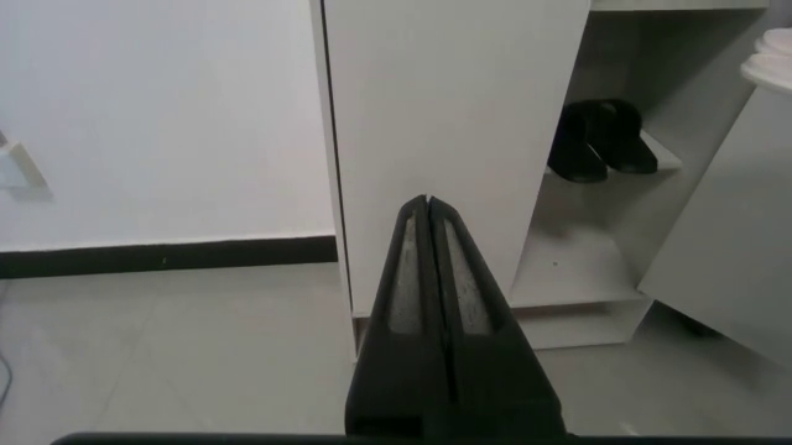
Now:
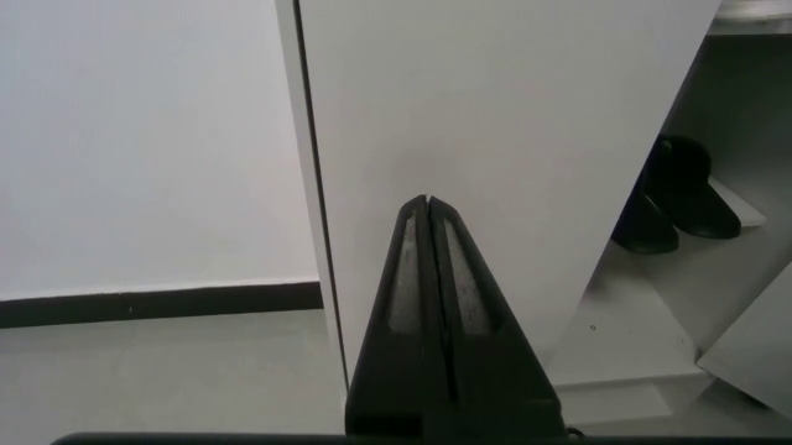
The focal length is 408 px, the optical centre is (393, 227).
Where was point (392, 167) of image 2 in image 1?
[386, 99]
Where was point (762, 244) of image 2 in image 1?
[679, 181]
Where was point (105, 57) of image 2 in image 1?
[159, 37]
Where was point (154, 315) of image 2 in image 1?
[183, 266]
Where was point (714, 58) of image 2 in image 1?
[645, 39]
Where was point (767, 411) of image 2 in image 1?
[702, 336]
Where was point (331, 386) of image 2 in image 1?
[337, 320]
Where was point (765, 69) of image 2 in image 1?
[677, 45]
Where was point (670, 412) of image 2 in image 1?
[621, 336]
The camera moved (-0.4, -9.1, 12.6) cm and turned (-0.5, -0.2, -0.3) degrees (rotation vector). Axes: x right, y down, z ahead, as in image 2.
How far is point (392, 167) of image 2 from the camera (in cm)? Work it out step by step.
Match in image 1: (386, 99)
Lens distortion: small
With the camera's turn undone = (386, 99) rotated by (0.5, 0.2, 0.3) degrees = (388, 95)
Disparity in y = 95 - 167 = -72 px
Pixels from centre = 95 - 227 = -132 px
Depth = (focal length × move down - pixels from centre × move ahead) / disparity = (408 × (-9.1) - (-132) × 12.6) / (-72) = (-3712.8 - (-1663.2)) / (-72) = -2049.6 / (-72) = 28.5 cm
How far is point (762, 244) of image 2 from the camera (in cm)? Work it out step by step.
Match in image 1: (679, 181)
Lens distortion: small
With the camera's turn undone = (679, 181) rotated by (0.5, 0.2, 0.3) degrees = (682, 179)
Disparity in x = 682 - 762 = -80 px
Pixels from centre = 682 - 393 = 289 px
Depth = (focal length × move right - pixels from centre × move ahead) / disparity = (408 × (-0.4) - 289 × 12.6) / (-80) = (-163.2 - 3641.4) / (-80) = -3804.6 / (-80) = 47.6 cm
